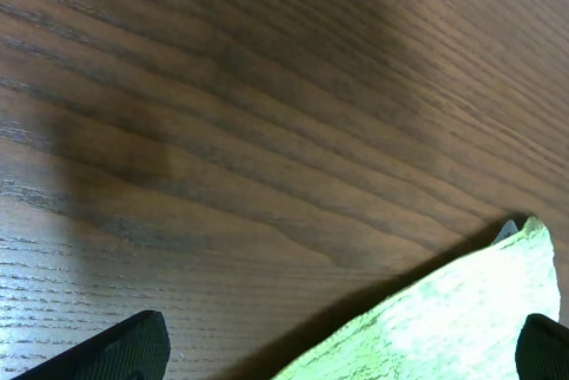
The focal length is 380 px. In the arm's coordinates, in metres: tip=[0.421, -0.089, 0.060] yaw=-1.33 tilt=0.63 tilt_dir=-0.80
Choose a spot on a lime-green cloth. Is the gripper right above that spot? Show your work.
Lime-green cloth: at (421, 355)
Spot straight below the gripper: (244, 258)
Gap right in the picture ≈ 0.095 m
Gap up in the picture ≈ -0.070 m
Picture right, in the arm's axes = (cos(yaw), sin(yaw)) = (cos(-1.33), sin(-1.33)) = (0.238, -0.971)
Picture up, in the arm's axes = (-sin(yaw), cos(yaw)) = (0.971, 0.238)
Move = gap right × picture right + gap up × picture up = 0.095 × (0.238, -0.971) + (-0.070) × (0.971, 0.238) = (-0.045, -0.109) m
New position = tip + move = (0.421, -0.089) + (-0.045, -0.109) = (0.376, -0.198) m
Distance to move = √((-0.045)² + (-0.109)²) = 0.118 m
Lined up (within 0.02 m)? 0.118 ≥ 0.02, so no
